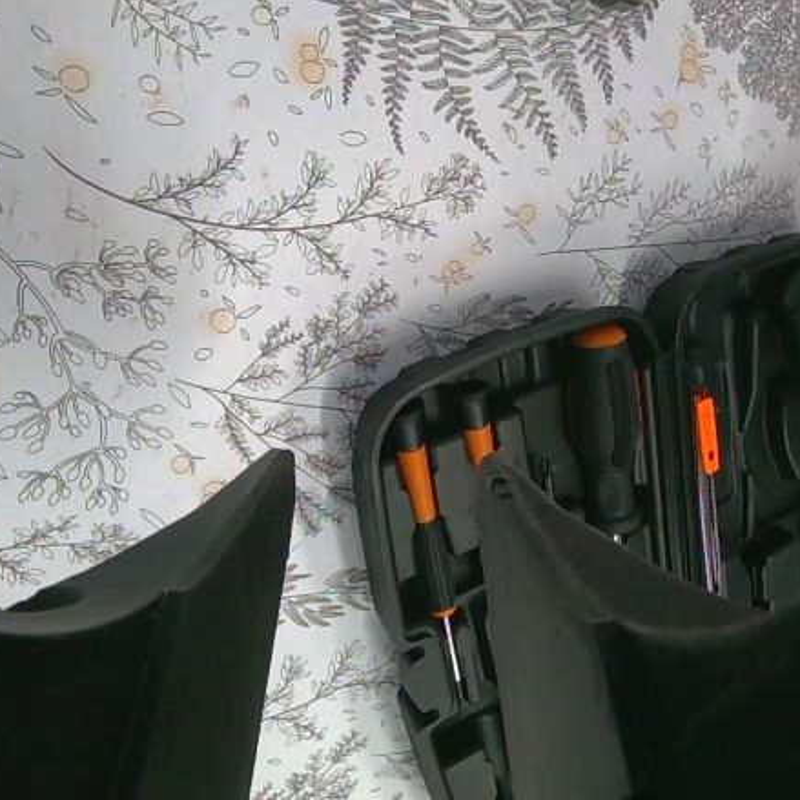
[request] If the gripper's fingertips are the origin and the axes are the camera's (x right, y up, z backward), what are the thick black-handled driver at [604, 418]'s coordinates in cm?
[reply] (9.0, -0.1, -14.9)
